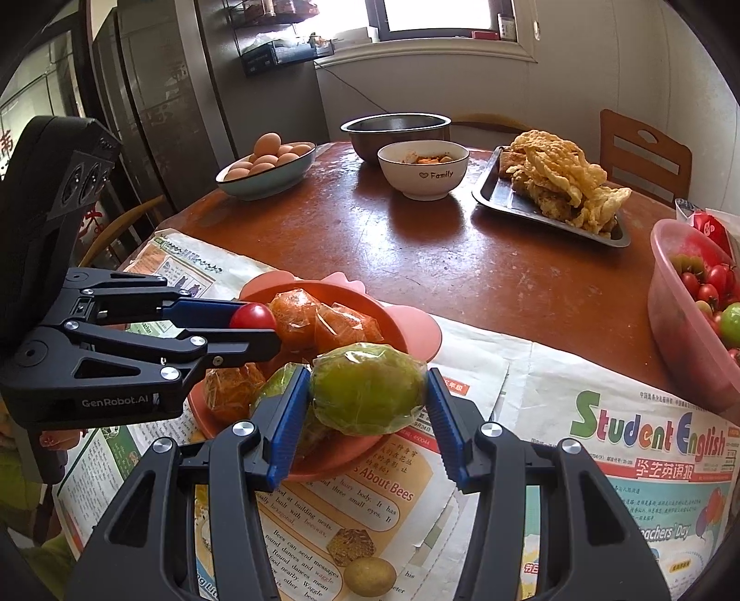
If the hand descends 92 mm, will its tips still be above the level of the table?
No.
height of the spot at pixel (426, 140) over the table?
58 mm.
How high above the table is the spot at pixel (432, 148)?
46 mm.
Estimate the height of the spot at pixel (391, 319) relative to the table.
29 mm.
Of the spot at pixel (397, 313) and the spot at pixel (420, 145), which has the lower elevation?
The spot at pixel (397, 313).
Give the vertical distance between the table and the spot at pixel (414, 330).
27 mm.
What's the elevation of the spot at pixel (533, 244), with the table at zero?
0 mm.
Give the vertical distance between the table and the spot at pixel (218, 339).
73 mm.
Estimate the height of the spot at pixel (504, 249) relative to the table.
0 mm.
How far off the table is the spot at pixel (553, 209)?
19 mm.
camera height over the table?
164 mm.
